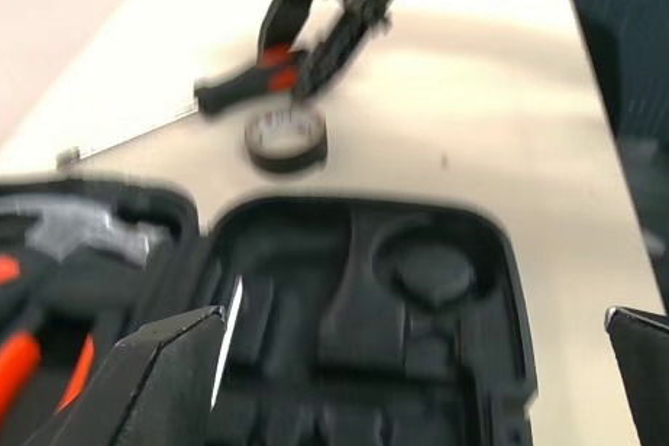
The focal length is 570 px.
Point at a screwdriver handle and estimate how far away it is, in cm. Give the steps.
Position in the image: (274, 73)
Edge pixels: (196, 97), (300, 62)
Span in pixels = √((300 − 196)² + (97 − 62)²) = 110 px
Actual span ≈ 7.3 cm
Distance from the camera = focal length × actual span ÷ span in pixels = 570 × 7.3 ÷ 110 = 37.8 cm
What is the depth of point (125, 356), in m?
0.075
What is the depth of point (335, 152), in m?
0.342
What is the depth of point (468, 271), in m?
0.258
